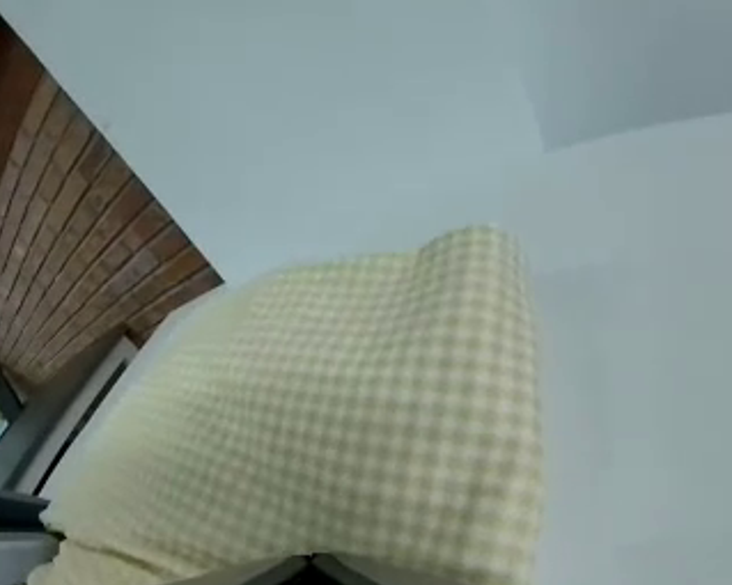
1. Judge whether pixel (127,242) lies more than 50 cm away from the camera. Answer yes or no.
Yes
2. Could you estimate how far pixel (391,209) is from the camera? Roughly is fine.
37 cm
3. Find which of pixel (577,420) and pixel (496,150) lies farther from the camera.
Pixel (496,150)
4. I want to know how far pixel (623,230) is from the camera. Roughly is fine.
17 cm
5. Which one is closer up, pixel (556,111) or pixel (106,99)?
Pixel (556,111)
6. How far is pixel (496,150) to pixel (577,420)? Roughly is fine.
28 cm
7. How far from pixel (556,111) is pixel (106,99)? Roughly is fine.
46 cm
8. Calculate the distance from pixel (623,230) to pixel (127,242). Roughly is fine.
87 cm
